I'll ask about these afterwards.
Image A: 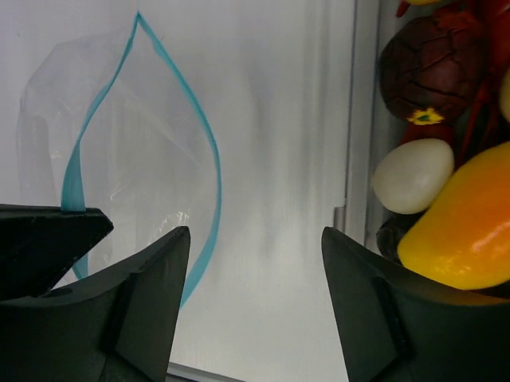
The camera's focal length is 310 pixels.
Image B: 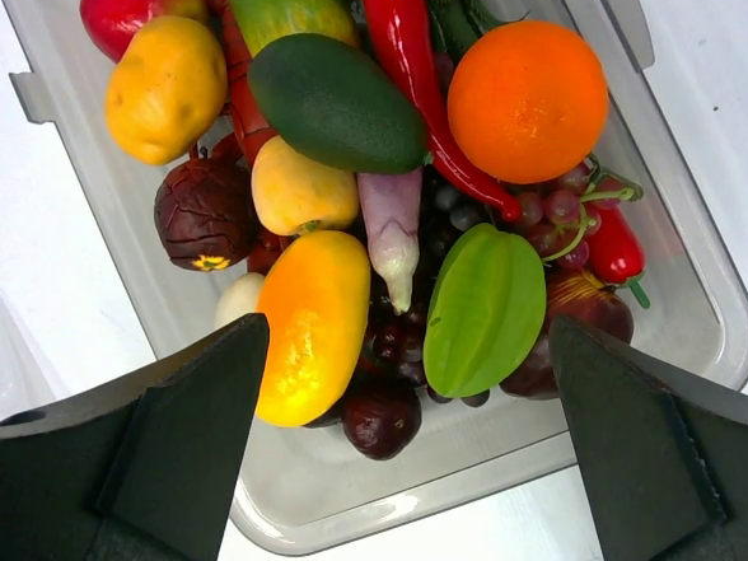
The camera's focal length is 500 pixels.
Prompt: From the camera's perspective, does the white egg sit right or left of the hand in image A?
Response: Right

